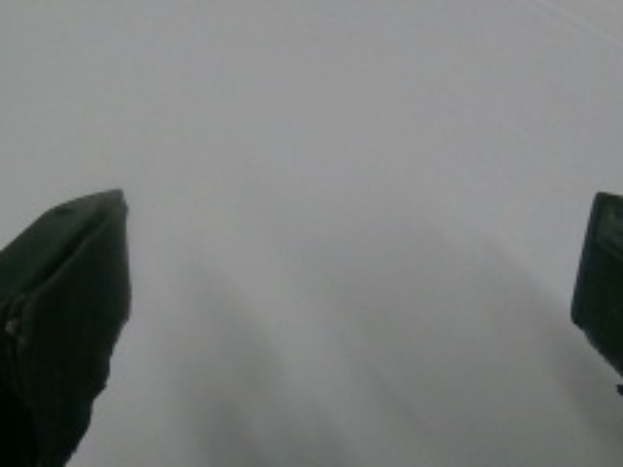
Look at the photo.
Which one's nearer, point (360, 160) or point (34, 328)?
Point (34, 328)

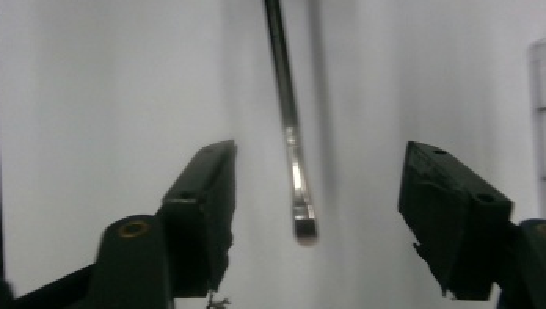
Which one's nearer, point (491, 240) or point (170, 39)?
Point (491, 240)

